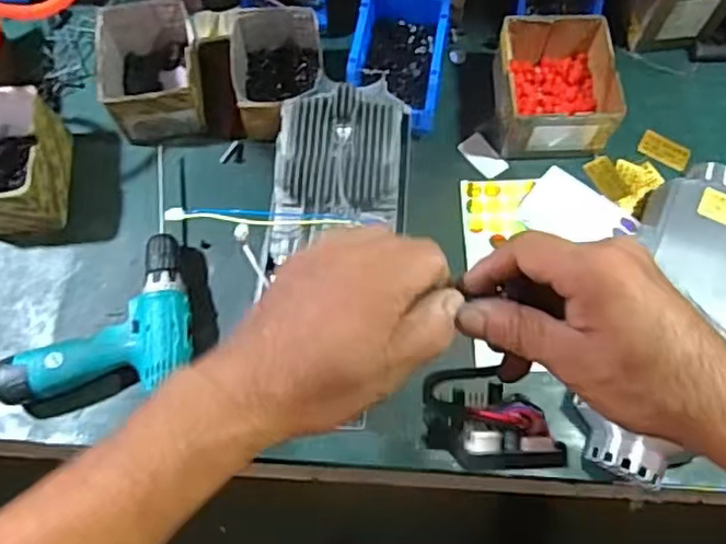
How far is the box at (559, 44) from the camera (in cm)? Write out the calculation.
Edges: (558, 16), (558, 157)
True span ≈ 18.2 cm
Apparent span = 157 - 16 = 141 px
Focal length ≈ 670 px
Depth = focal length × true span / apparent span = 670 × 18.2 / 141 = 86.5 cm
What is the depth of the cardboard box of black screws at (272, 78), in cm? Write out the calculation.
Edges: (271, 7), (271, 141)
True span ≈ 17.1 cm
Apparent span = 141 - 7 = 134 px
Depth = focal length × true span / apparent span = 670 × 17.1 / 134 = 85.5 cm
